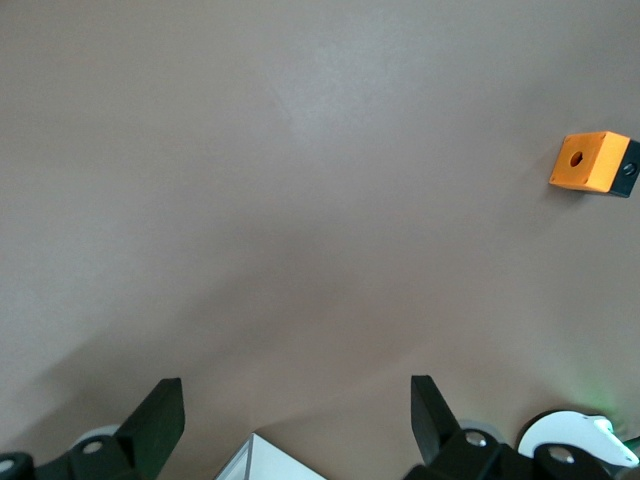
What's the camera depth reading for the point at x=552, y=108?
54.5 centimeters
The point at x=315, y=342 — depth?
58.6 centimeters
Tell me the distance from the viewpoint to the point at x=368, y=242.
56.2 centimeters
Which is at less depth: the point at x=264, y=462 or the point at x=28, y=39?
the point at x=28, y=39
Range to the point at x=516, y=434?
65.4 centimeters
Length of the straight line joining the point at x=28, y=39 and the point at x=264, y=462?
63.7 centimeters
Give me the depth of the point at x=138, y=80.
49.1 centimeters
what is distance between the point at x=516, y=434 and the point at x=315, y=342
39.0 centimeters
